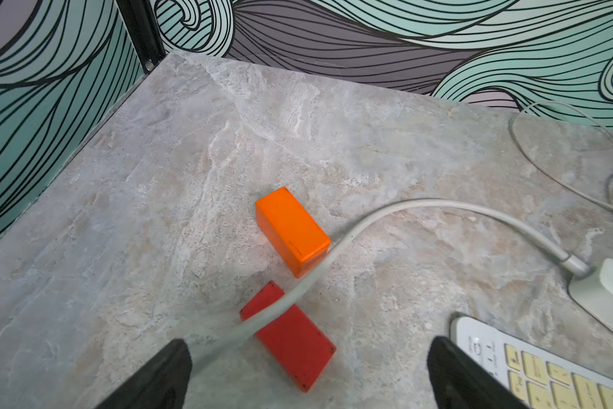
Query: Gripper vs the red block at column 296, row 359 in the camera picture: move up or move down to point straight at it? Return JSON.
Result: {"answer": "down"}
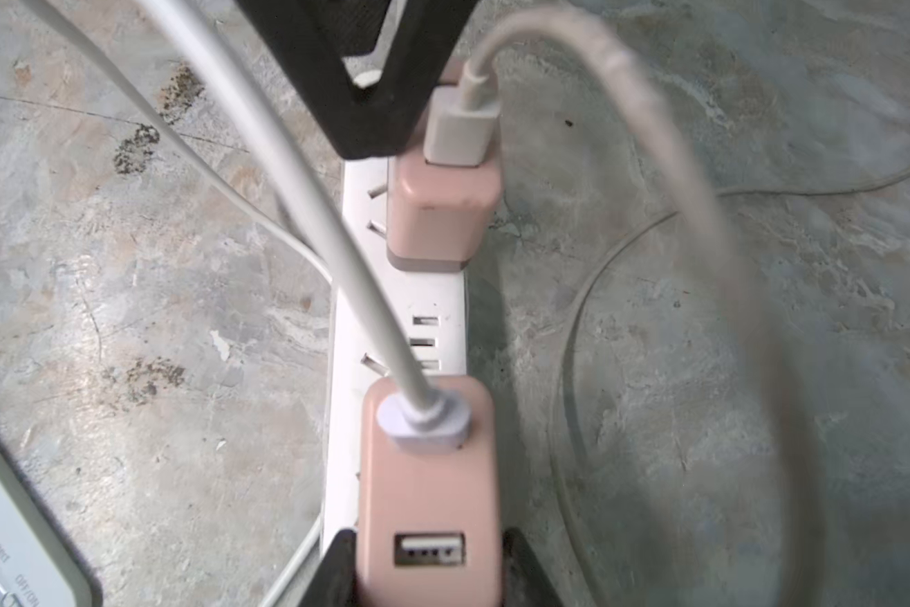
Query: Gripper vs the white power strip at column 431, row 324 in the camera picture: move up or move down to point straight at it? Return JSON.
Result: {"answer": "up"}
